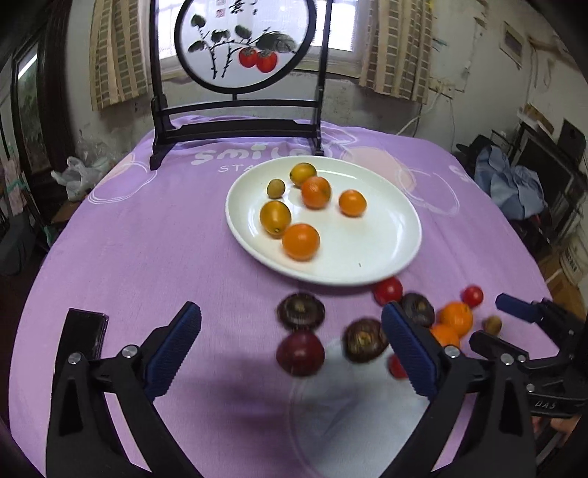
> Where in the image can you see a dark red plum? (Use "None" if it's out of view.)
(300, 353)
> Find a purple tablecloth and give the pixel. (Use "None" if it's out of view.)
(146, 239)
